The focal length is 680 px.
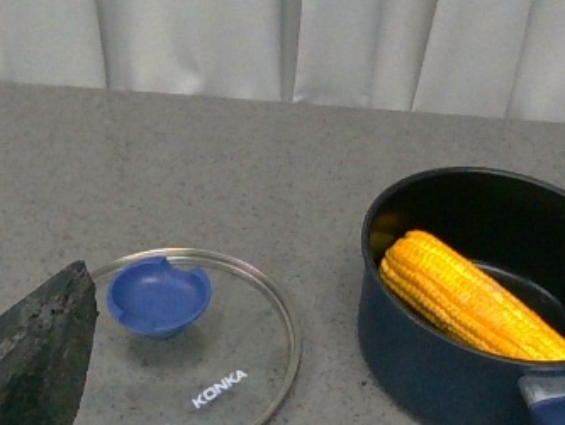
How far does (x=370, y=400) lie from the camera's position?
419 mm

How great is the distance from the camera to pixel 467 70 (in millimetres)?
669

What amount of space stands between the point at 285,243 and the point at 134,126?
0.223 metres

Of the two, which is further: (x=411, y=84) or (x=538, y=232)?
(x=411, y=84)

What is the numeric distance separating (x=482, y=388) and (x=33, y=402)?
0.313 m

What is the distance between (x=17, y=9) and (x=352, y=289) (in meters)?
0.442

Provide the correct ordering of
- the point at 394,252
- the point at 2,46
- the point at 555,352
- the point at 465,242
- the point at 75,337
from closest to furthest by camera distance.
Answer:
1. the point at 75,337
2. the point at 555,352
3. the point at 394,252
4. the point at 465,242
5. the point at 2,46

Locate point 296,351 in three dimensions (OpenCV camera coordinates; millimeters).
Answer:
(9, 88, 442)

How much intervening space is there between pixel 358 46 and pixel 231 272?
28.6cm

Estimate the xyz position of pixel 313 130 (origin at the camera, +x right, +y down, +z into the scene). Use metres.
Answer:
(0.031, -0.082, 0.670)

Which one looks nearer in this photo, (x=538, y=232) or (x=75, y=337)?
(x=75, y=337)

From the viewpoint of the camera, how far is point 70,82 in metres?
0.719

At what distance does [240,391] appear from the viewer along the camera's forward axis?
0.419 meters

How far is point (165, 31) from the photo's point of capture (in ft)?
2.228

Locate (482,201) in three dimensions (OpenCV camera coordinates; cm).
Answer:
(14.2, -0.8, 47.4)

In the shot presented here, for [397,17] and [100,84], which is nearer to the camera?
[397,17]

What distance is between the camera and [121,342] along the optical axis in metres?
0.444

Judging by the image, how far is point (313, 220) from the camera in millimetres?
557

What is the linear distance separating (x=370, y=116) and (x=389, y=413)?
0.361 m

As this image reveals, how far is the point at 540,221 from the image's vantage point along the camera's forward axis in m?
0.466

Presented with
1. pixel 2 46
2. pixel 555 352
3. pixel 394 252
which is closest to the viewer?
pixel 555 352

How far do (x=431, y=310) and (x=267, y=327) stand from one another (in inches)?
4.36

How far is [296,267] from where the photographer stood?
0.511 meters
